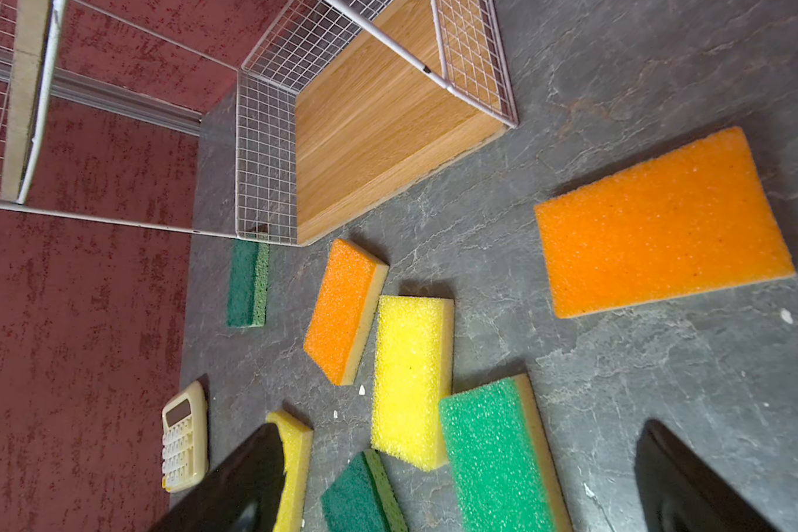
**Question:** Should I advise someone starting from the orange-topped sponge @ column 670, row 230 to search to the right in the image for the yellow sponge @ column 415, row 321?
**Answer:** no

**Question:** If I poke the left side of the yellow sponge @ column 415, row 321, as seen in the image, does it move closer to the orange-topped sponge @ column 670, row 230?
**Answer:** yes

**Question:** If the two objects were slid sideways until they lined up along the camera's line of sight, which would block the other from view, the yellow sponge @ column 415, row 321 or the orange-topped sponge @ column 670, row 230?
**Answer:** the orange-topped sponge

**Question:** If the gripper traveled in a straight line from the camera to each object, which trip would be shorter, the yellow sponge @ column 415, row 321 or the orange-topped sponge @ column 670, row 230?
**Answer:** the orange-topped sponge

